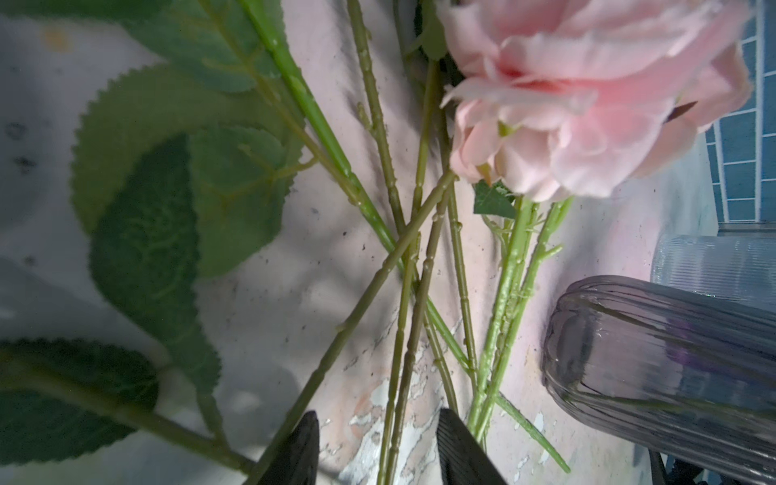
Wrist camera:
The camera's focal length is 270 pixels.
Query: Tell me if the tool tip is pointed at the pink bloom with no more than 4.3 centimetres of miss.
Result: No.
